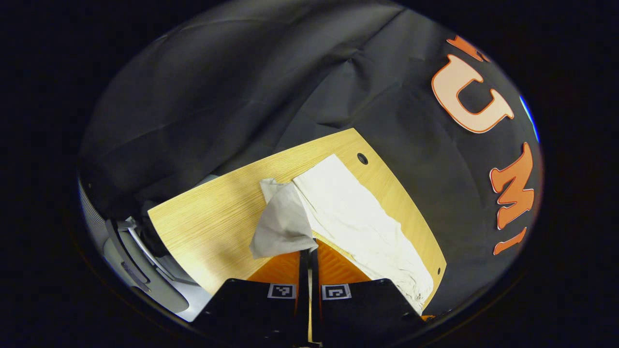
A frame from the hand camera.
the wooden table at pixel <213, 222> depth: 210 millimeters
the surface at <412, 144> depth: 504 millimeters
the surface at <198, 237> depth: 180 millimeters
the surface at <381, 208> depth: 444 millimeters
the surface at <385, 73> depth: 401 millimeters
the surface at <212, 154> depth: 641 millimeters
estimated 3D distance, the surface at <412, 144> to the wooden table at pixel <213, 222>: 675 millimeters
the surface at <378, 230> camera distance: 386 millimeters
